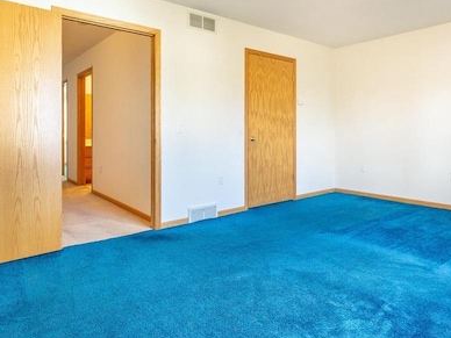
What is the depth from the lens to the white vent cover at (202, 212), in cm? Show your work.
Edge pixels: (187, 215), (217, 210)
Real span across the view ≈ 36.6 cm
Span in pixels = sqrt((217 - 187)^2 + (215 - 210)^2) = 30 px
Focal length ≈ 340 px
Depth = focal length * real span / span in pixels = 340 * 36.6 / 30 = 414.8 cm
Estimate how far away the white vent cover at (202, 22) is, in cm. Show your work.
Edge pixels: (189, 19), (215, 25)
Real span across the view ≈ 33.1 cm
Span in pixels = sqrt((215 - 189)^2 + (25 - 19)^2) = 27 px
Depth = focal length * real span / span in pixels = 340 * 33.1 / 27 = 416.8 cm
